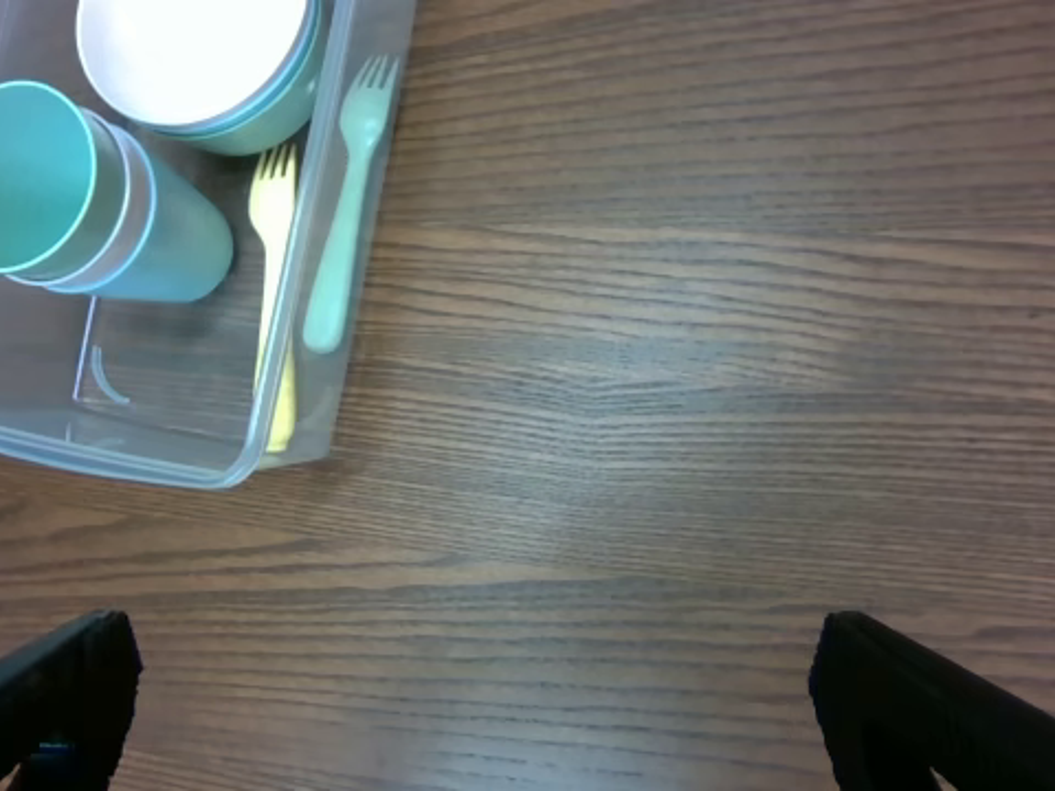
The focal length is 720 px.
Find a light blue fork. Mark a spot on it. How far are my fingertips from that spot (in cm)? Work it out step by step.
Where the fingertips would meet: at (462, 654), depth ≈ 9.5 cm
Light blue fork: at (365, 113), depth ≈ 31.4 cm
Forward = object depth − fingertip depth = 31.4 − 9.5 = 21.9 cm
Right of the fingertips ≈ -4.3 cm
Down from the fingertips ≈ -15.8 cm
Straight-line distance = √(forward² + right² + down²) = √(21.9² + (-4.3)² + (-15.8)²) = 27.3 cm
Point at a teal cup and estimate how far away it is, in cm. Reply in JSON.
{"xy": [23, 179], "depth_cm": 30.6}
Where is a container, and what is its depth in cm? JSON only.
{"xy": [115, 392], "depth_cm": 39.5}
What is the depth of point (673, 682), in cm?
31.7
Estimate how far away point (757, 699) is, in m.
0.309
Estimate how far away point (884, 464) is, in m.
0.307
